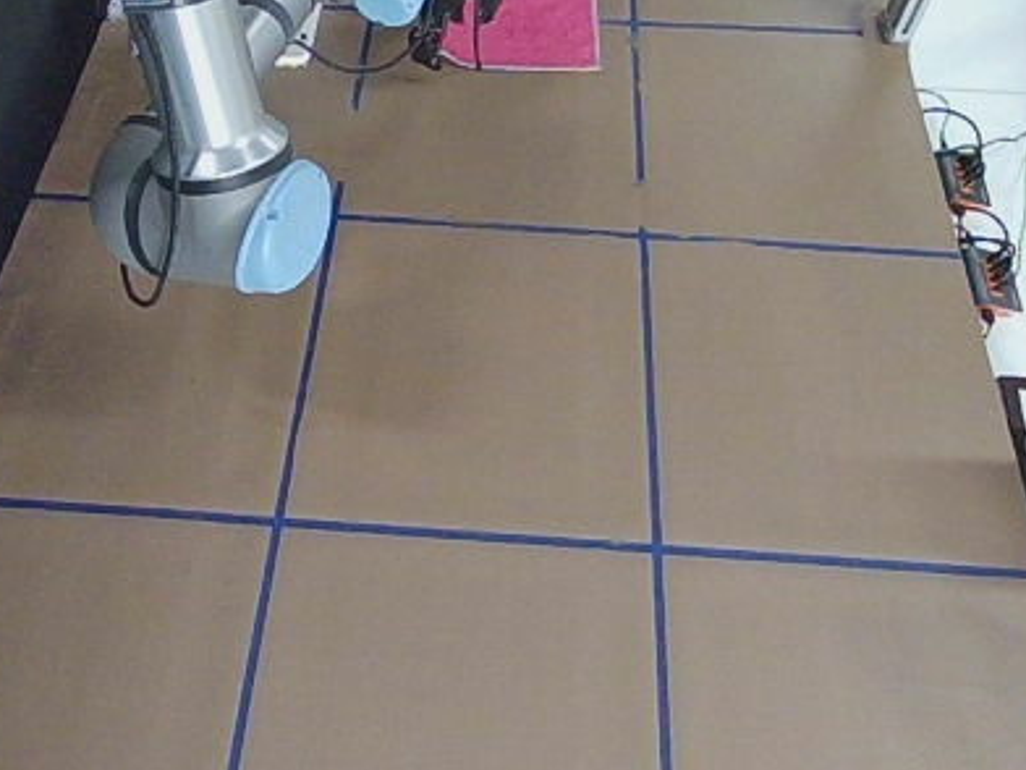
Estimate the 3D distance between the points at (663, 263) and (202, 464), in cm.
60.2
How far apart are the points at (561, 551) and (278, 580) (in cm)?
29.3
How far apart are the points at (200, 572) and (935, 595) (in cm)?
75.1
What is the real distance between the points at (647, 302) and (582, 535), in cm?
30.8
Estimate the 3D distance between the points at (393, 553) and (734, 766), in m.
0.377
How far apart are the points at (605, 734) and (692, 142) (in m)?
0.762
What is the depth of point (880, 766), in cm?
89.3
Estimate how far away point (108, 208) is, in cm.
85.0
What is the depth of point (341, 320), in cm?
116.7
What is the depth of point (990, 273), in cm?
128.5
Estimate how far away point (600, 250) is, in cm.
123.0
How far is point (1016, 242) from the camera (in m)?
1.326
